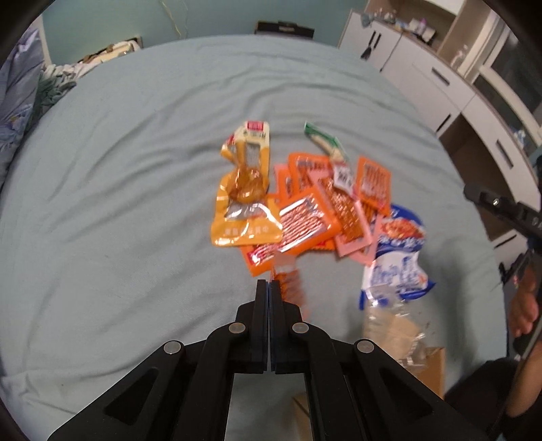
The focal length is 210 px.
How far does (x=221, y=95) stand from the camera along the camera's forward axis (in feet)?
1.141

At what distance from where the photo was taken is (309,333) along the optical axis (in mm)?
72

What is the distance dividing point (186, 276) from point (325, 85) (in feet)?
1.743

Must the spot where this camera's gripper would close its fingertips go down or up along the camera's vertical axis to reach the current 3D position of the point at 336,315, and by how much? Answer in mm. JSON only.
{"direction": "down", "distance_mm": 68}

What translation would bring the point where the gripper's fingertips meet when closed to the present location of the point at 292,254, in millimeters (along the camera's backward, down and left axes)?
(-108, -8, -28)

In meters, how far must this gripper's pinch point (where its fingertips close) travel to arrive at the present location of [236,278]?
0.107

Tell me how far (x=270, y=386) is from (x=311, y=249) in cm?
17.4

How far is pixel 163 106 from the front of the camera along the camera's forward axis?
1.034 feet

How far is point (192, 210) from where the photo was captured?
25.0 cm

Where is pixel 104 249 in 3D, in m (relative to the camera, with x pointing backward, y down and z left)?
(-0.210, 0.024, 0.213)

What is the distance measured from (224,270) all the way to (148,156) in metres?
0.212

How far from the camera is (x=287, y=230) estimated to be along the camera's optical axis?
0.803 feet

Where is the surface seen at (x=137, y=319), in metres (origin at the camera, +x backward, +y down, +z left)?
(-0.189, 0.101, 0.150)

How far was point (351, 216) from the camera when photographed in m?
0.253

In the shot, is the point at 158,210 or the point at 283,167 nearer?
the point at 158,210

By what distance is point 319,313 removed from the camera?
0.228 metres

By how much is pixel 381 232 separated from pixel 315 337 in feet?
0.768

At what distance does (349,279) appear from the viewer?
25.0 cm

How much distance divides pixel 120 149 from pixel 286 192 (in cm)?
28.5

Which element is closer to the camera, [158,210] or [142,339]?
[142,339]

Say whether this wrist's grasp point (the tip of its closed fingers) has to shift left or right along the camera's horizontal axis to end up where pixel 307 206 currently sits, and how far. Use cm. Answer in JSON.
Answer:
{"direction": "right", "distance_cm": 4.8}

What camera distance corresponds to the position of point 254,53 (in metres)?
0.459

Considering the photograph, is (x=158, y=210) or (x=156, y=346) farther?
(x=158, y=210)

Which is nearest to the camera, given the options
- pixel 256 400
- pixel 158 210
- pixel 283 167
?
pixel 256 400

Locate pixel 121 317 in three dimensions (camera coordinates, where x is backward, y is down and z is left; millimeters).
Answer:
(-185, 101, 172)

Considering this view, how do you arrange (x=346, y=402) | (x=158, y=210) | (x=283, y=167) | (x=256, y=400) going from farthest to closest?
(x=283, y=167) > (x=158, y=210) > (x=256, y=400) > (x=346, y=402)

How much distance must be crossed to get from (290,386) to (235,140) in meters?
0.330
